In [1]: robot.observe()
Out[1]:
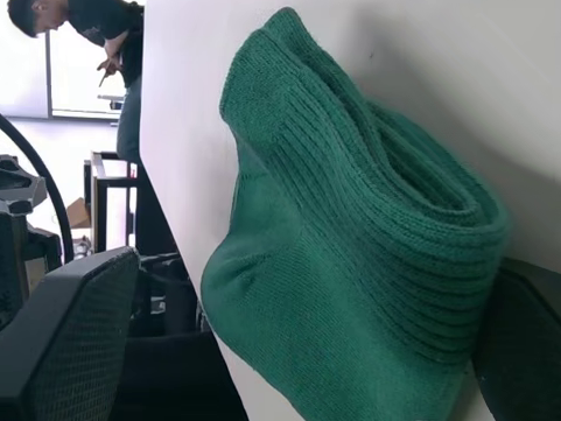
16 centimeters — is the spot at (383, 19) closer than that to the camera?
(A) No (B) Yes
(B) Yes
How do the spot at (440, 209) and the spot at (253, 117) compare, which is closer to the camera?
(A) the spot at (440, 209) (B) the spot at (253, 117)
(A) the spot at (440, 209)
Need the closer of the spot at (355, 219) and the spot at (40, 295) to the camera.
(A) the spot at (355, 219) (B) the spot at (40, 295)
(B) the spot at (40, 295)
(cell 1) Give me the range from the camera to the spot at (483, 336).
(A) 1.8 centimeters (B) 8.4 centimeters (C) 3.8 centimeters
(B) 8.4 centimeters
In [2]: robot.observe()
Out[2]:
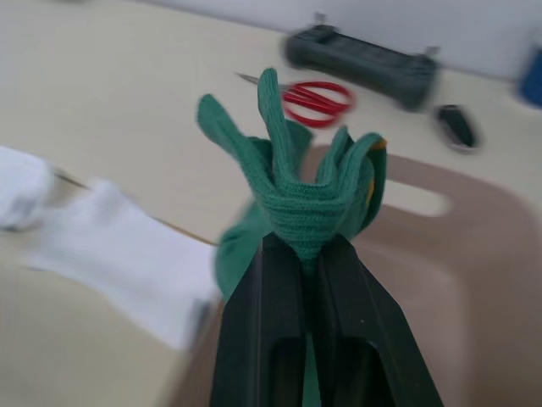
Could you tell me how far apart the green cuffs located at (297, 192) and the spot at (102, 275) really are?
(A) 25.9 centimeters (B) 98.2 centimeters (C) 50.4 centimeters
(A) 25.9 centimeters
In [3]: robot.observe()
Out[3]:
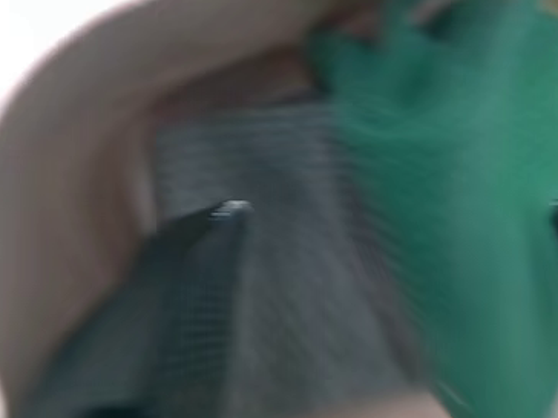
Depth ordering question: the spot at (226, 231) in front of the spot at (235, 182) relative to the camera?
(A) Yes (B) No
(A) Yes
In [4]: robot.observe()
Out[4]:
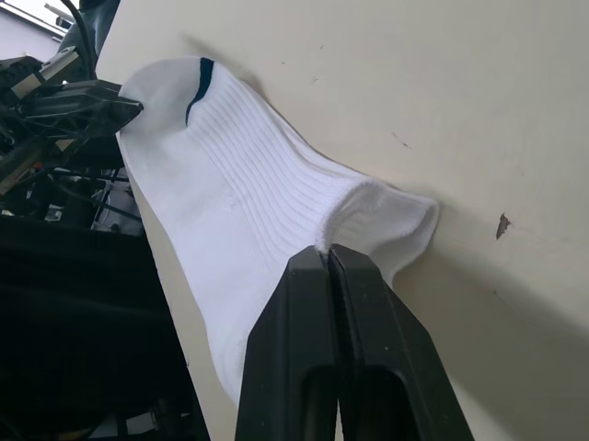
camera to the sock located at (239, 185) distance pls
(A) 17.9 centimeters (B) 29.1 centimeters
(A) 17.9 centimeters
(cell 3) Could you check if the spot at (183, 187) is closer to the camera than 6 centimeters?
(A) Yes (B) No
(B) No
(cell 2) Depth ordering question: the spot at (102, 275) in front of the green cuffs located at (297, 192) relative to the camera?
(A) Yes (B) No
(B) No
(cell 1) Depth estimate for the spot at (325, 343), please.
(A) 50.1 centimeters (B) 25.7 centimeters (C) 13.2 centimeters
(C) 13.2 centimeters
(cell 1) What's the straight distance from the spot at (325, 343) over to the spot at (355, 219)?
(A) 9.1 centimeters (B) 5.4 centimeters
(B) 5.4 centimeters
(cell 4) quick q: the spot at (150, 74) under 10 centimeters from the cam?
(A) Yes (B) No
(B) No
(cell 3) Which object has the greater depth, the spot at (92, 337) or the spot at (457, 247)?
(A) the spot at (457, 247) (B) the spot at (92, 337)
(A) the spot at (457, 247)
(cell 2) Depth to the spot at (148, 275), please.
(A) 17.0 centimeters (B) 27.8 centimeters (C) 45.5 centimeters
(B) 27.8 centimeters
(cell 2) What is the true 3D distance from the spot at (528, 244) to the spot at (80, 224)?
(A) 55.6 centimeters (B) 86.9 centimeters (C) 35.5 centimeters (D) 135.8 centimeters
(C) 35.5 centimeters
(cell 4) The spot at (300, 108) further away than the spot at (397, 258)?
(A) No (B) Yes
(B) Yes
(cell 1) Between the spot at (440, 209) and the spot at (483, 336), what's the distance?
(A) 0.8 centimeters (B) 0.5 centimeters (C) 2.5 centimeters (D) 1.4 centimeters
(C) 2.5 centimeters
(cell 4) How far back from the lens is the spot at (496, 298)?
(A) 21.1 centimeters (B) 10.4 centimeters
(B) 10.4 centimeters
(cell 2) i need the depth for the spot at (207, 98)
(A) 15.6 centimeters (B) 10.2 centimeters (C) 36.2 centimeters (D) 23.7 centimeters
(B) 10.2 centimeters
